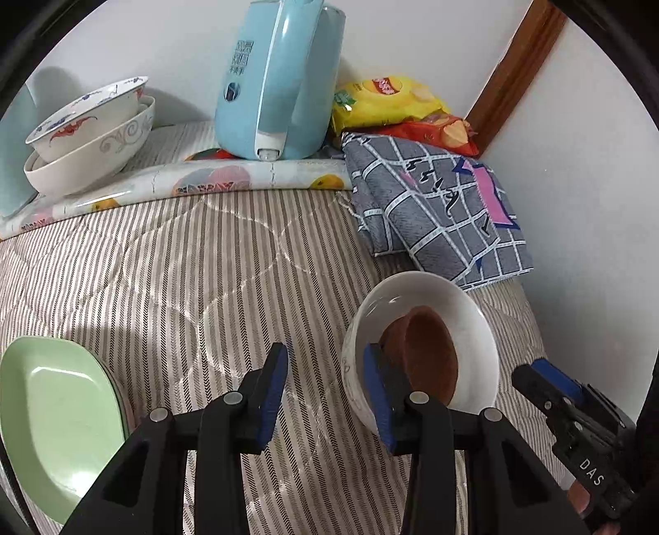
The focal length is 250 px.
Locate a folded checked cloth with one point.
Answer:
[436, 214]

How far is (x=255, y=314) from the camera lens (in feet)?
0.614

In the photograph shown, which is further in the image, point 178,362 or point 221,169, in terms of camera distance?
point 221,169

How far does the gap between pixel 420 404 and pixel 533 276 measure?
0.493 meters

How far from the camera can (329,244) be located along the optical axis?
0.780 ft

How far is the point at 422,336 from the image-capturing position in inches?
6.40

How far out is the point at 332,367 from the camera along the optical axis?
0.182m

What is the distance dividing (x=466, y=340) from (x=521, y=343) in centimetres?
17.2

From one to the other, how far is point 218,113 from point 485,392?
0.380 metres

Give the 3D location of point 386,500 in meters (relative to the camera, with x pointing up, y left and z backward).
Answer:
(-0.163, -0.047, -0.137)

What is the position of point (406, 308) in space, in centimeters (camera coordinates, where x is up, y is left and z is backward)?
(-1.6, -6.0, -17.9)

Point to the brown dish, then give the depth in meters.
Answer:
(428, 358), 0.160 meters

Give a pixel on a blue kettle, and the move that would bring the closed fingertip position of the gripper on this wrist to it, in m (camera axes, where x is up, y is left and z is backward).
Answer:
(280,78), offset (0.191, 0.033, -0.010)

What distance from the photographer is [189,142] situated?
0.266 metres

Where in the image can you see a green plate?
[53, 415]

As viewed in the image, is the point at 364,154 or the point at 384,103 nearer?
the point at 364,154

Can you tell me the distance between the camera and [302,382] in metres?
0.172

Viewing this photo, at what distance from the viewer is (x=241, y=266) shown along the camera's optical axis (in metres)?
0.203

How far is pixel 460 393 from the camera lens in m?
0.159

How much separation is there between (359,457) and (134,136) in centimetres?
36.5

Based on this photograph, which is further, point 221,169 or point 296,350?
point 221,169

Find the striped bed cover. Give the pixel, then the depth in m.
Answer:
(185,280), 0.183 m
